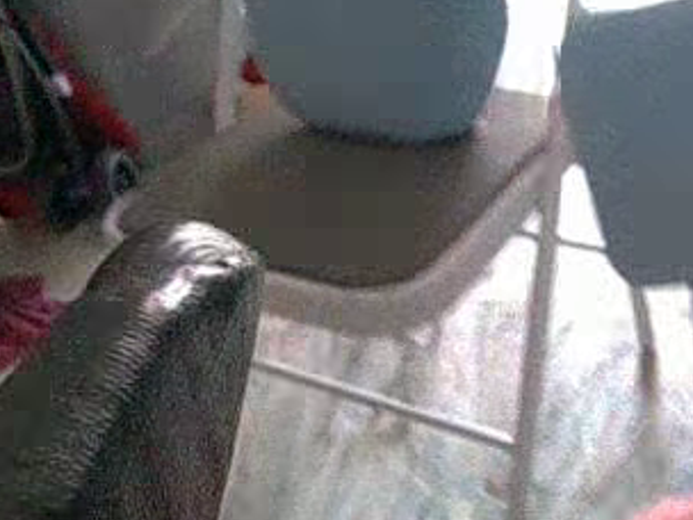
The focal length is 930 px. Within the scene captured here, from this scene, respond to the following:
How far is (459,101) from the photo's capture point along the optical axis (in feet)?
2.743

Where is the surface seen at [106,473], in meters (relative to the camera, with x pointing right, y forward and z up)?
(-0.016, 0.069, -0.015)

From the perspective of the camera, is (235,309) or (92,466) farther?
(235,309)

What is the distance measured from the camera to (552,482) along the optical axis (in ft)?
3.301

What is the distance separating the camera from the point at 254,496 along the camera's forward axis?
3.564 ft

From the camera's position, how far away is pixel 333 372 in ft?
3.965

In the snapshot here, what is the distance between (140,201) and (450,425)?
1.430 feet

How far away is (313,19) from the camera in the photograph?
2.846 feet

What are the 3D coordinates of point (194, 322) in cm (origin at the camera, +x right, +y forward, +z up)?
(-1.3, 8.6, -0.5)

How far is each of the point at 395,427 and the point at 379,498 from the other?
9.8 cm

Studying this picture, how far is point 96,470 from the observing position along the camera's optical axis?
6.8cm

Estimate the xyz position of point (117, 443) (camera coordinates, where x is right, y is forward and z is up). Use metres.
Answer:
(-0.016, 0.070, -0.013)

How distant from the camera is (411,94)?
843 millimetres

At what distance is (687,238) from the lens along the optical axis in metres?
0.513

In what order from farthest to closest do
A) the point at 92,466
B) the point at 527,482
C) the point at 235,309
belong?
the point at 527,482 → the point at 235,309 → the point at 92,466

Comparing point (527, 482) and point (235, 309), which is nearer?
point (235, 309)

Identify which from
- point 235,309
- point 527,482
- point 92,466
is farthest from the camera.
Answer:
point 527,482

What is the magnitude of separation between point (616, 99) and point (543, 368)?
1.245ft

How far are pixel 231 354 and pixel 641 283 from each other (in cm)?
47.4

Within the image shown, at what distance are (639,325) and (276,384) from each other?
0.467 metres

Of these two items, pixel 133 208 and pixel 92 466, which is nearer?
pixel 92 466

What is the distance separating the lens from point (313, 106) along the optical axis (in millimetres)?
905

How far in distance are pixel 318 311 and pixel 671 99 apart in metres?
0.330
